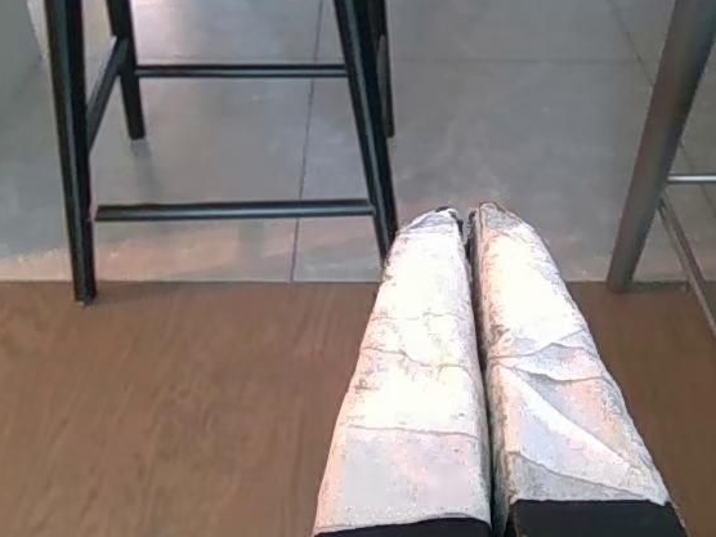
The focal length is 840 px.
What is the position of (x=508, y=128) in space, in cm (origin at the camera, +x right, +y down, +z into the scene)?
(25.2, -23.4, 140.1)

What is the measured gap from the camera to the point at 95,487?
0.893 metres

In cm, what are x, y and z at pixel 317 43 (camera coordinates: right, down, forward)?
(-7.6, -43.2, 162.7)

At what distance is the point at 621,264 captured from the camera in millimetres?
1064

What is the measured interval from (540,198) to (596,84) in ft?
1.194

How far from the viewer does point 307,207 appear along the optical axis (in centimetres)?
102.2

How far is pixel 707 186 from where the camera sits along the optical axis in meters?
1.263

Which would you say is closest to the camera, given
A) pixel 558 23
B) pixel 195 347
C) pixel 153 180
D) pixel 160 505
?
pixel 160 505

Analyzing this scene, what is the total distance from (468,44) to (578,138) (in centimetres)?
37.2

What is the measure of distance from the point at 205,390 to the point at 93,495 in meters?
0.171

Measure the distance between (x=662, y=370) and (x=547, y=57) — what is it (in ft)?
2.533

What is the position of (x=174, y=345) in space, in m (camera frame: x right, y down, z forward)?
(-0.224, 0.095, 1.041)

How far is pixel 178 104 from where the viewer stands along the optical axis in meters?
1.455

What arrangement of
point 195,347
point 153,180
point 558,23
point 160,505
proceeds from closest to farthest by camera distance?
point 160,505, point 195,347, point 153,180, point 558,23

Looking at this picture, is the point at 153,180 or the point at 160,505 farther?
the point at 153,180

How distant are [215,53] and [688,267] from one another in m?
0.999

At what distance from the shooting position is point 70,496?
88.6cm

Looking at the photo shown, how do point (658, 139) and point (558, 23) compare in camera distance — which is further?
point (558, 23)

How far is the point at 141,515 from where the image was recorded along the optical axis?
2.853 feet

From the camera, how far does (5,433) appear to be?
94.4 centimetres

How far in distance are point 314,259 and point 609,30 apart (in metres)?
0.876

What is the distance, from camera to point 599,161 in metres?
1.313
